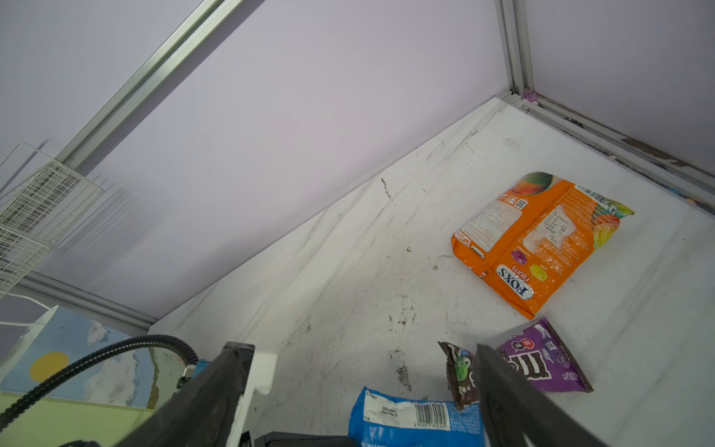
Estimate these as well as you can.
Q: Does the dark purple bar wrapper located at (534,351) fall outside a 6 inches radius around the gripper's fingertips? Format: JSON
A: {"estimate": true}
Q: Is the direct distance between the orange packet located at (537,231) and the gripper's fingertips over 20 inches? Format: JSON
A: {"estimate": false}
